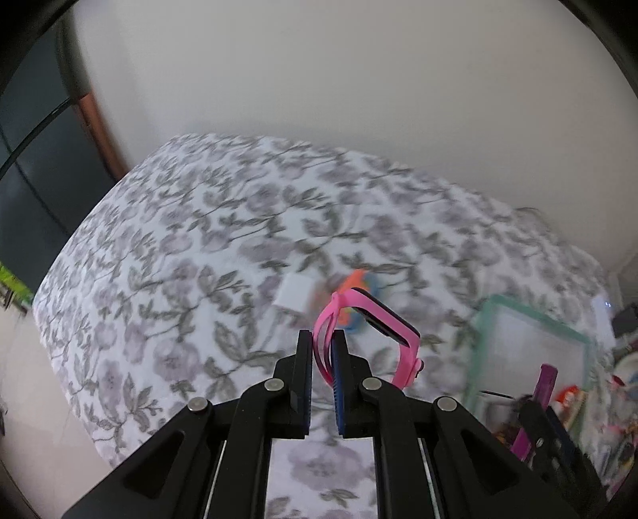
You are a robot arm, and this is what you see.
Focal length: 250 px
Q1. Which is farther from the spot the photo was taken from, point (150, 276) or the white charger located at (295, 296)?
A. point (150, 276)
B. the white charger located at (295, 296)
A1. A. point (150, 276)

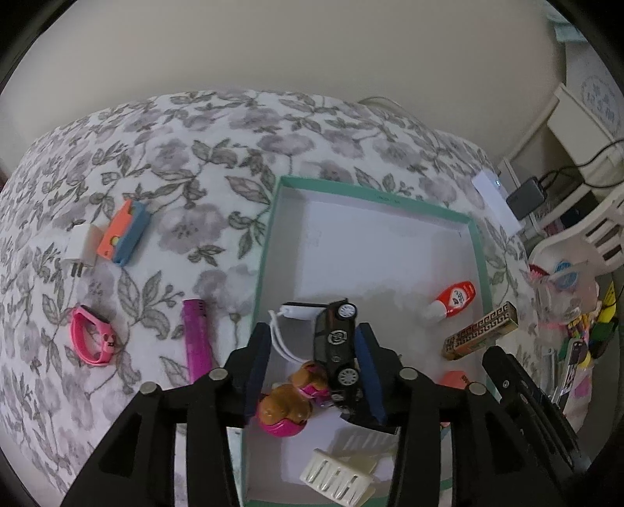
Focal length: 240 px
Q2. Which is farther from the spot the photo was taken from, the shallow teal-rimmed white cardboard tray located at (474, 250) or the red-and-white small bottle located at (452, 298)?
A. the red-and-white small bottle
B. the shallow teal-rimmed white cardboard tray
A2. B. the shallow teal-rimmed white cardboard tray

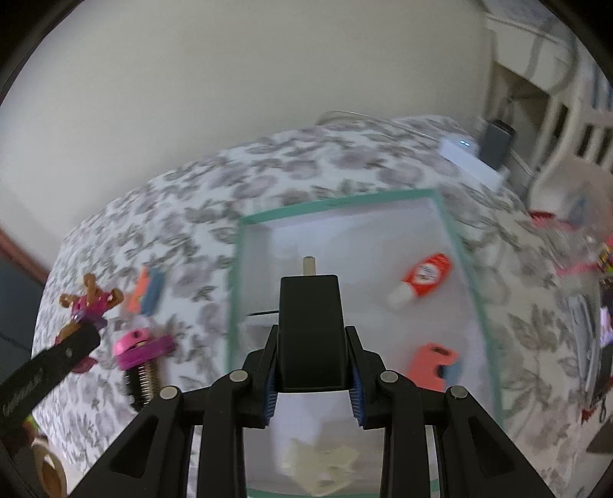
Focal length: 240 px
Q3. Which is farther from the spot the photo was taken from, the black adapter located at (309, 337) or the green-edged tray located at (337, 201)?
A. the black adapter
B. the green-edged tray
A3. B. the green-edged tray

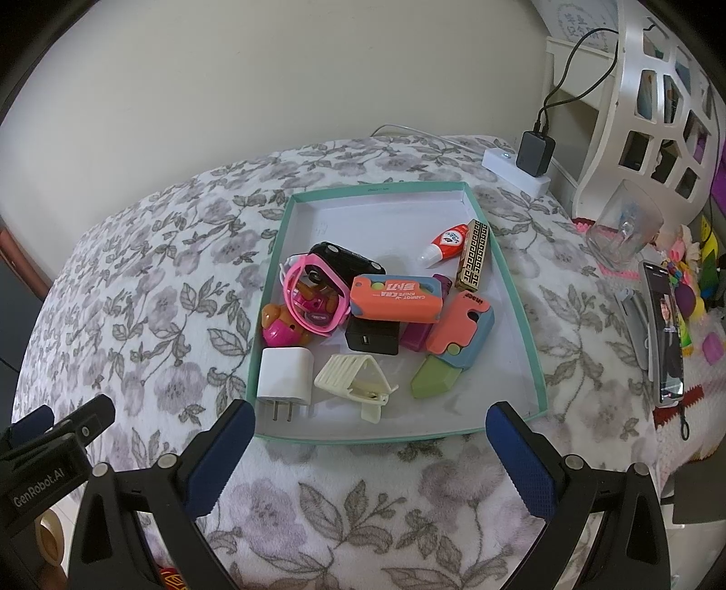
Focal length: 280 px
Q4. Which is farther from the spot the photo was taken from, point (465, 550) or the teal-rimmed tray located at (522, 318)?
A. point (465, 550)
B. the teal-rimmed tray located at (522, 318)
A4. B. the teal-rimmed tray located at (522, 318)

